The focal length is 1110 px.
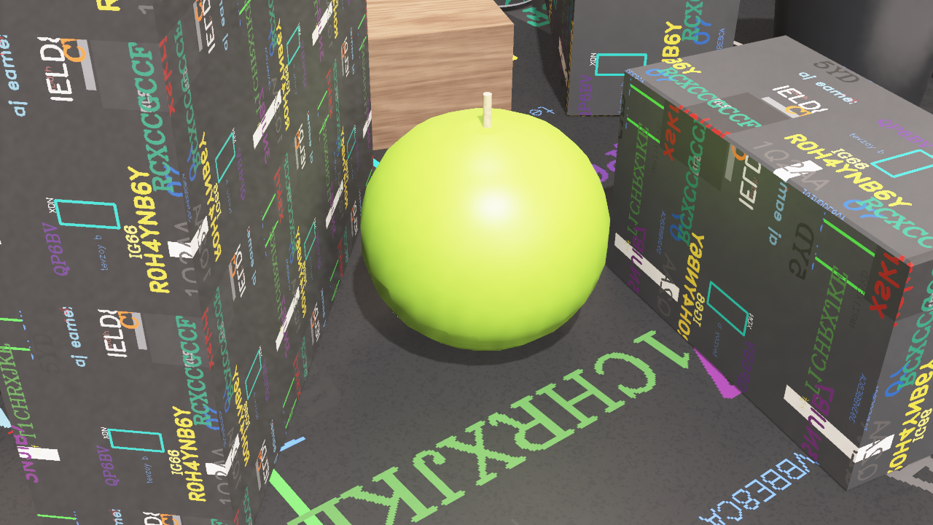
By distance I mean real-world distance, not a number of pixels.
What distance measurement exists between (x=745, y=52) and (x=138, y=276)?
21.5 centimetres

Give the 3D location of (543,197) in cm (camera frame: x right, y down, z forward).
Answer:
(2.1, -1.8, 30.8)

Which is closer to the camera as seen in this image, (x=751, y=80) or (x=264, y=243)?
(x=264, y=243)

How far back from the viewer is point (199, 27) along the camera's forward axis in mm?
220

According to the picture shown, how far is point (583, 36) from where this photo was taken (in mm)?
461

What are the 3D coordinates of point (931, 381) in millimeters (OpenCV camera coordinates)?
(122, 31, 289)

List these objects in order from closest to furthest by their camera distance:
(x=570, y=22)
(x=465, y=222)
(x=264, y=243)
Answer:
(x=264, y=243)
(x=465, y=222)
(x=570, y=22)

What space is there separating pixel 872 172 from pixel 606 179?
0.507 feet

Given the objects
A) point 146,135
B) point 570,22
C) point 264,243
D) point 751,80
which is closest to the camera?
point 146,135

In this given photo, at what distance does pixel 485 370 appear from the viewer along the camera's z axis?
1.116ft

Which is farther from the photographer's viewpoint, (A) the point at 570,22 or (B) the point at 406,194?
(A) the point at 570,22

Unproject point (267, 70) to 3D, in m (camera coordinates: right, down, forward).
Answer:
(-0.049, -0.047, 0.270)

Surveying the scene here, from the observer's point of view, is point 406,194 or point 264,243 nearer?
point 264,243

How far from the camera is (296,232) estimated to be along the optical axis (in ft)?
1.017

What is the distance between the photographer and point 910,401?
0.950 feet

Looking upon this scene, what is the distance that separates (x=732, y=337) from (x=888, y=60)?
161 millimetres

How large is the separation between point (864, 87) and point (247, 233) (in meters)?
0.193

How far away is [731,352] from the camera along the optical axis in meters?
0.332

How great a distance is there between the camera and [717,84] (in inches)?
13.26

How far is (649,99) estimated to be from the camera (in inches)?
13.28

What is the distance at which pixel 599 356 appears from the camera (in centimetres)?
34.6

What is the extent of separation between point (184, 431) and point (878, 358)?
169 mm

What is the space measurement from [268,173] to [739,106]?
140 mm
